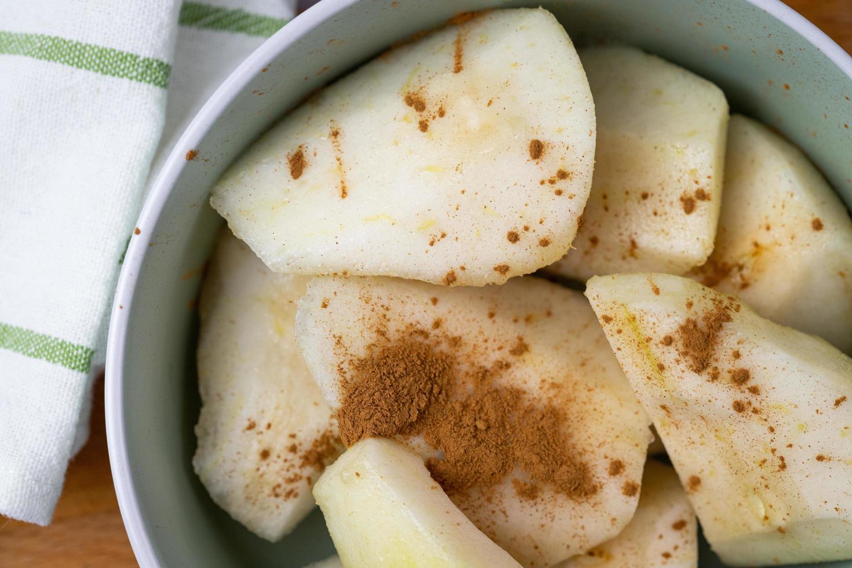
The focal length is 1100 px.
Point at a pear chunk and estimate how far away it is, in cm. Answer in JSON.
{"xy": [429, 161], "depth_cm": 18.1}
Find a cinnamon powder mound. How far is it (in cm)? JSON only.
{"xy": [460, 419], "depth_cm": 19.1}
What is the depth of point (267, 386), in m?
0.201
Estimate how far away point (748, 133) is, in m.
0.198
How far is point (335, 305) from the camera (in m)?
0.190
